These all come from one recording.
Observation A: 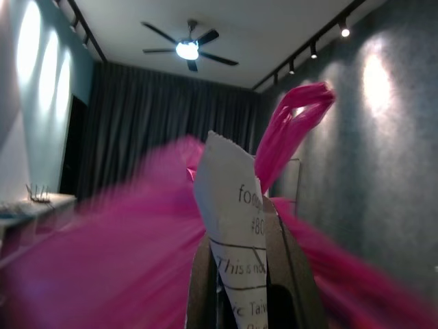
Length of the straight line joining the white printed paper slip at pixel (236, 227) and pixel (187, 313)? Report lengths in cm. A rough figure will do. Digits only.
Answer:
2
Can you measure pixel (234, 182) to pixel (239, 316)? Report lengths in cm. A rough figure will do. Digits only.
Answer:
3
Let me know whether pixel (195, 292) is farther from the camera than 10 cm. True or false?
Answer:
false
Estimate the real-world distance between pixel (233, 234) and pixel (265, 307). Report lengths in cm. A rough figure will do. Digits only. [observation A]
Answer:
2
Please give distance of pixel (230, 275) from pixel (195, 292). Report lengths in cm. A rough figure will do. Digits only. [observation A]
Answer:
1
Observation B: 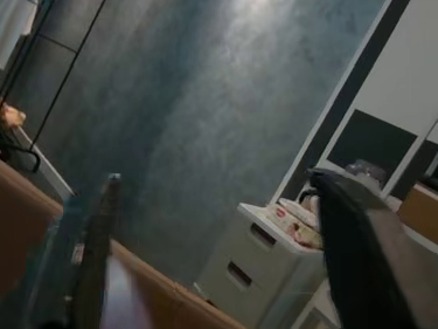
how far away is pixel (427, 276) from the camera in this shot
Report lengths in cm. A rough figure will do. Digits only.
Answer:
8
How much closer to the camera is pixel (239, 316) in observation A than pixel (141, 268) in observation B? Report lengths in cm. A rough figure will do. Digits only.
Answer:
78
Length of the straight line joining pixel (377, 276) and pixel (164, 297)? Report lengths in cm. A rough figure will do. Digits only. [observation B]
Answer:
80
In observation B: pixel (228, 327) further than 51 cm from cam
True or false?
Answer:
true
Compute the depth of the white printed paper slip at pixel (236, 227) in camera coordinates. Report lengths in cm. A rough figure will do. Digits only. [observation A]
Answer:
7
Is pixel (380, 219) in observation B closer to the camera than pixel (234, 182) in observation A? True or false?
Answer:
false
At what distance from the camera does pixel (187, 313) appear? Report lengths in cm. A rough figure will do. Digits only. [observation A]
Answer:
6
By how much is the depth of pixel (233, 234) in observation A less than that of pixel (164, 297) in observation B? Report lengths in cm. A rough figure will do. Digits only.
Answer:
78
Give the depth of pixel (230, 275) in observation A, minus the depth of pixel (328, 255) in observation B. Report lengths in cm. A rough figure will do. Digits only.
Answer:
-4
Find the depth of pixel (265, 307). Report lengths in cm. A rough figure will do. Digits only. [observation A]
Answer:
7
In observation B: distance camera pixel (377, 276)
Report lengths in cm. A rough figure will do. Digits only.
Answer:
8
